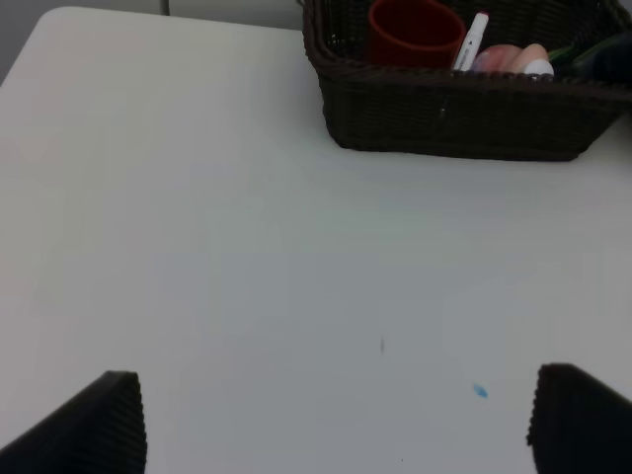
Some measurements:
Q1. By how much does the camera's distance to the dark olive-brown basket at pixel (463, 114) exceed its distance to the surface at (41, 332)? Measure in cm.
A1. 9.6

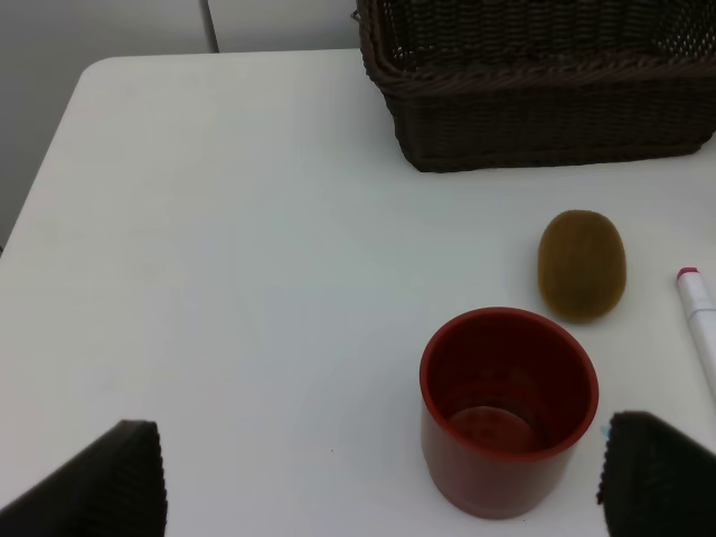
Q2. By how much does the camera's distance to the dark basket at pixel (537, 112) exceed its distance to the red cup at pixel (509, 408)? Measure in cm.
A2. 9.0

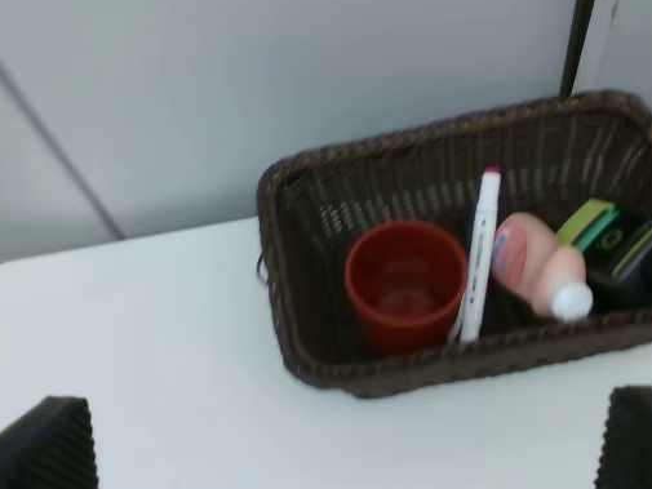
Q3. By how much does the camera's distance to the surface at (411, 186) exceed its distance to the dark basket at pixel (475, 364)? Measure in cm.
A3. 14.3

